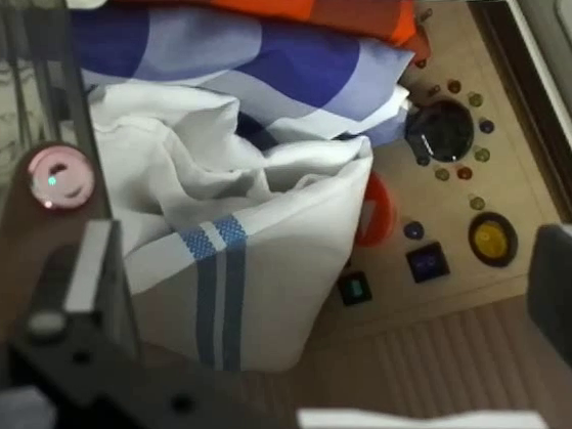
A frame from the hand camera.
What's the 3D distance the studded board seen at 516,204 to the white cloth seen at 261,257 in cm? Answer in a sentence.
It's about 11.0 centimeters.
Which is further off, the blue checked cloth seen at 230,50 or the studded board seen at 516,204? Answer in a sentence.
I'd go with the studded board.
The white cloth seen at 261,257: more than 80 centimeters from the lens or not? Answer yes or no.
no
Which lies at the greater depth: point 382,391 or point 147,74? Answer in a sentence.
Point 382,391 is more distant.
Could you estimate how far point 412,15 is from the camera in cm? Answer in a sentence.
The camera is 30.5 centimeters from point 412,15.
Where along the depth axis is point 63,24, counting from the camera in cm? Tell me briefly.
Maybe 17.9 centimeters.
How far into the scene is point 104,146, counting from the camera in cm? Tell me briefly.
31.6 centimeters.
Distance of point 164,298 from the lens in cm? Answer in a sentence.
Point 164,298 sits about 34.4 centimeters away.
